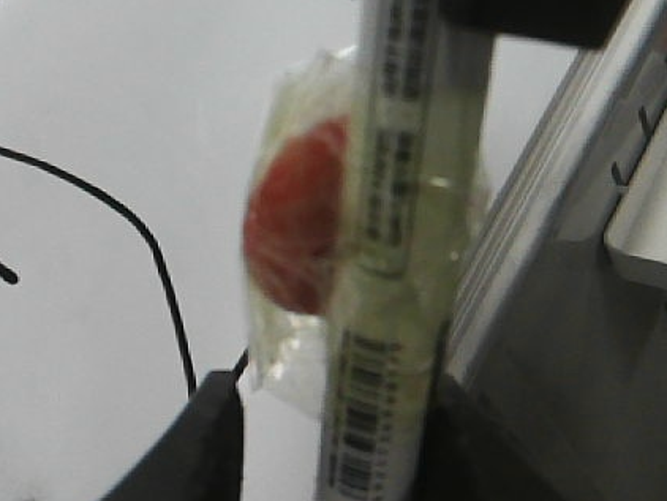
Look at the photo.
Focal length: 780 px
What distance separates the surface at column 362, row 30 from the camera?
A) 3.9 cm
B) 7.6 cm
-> B)
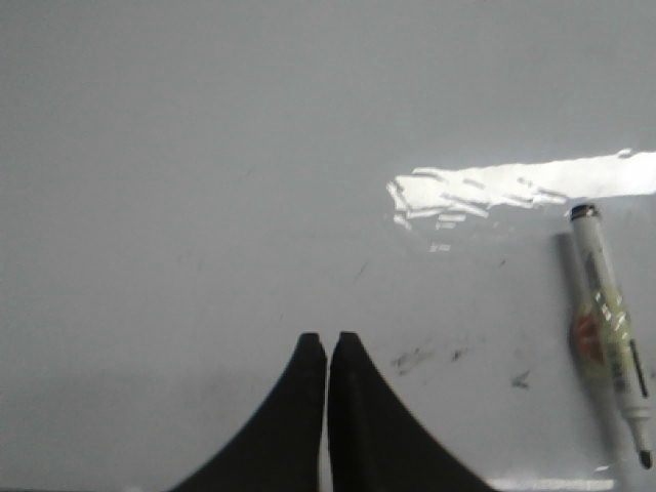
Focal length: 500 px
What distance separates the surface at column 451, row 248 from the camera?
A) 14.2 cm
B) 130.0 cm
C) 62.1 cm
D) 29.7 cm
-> D)
